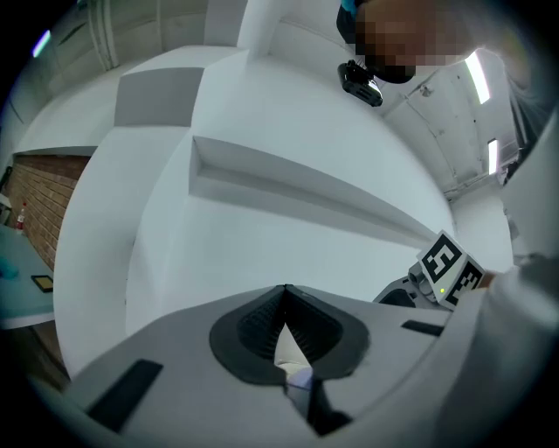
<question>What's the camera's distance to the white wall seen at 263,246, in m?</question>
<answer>approximately 0.48 m</answer>
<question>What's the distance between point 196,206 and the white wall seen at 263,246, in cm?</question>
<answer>approximately 29 cm</answer>
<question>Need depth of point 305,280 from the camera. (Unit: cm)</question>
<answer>approximately 50 cm</answer>
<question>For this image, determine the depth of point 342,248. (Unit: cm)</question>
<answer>approximately 60 cm</answer>
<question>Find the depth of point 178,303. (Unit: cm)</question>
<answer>approximately 34 cm</answer>
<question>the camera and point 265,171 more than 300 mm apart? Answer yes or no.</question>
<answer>yes</answer>
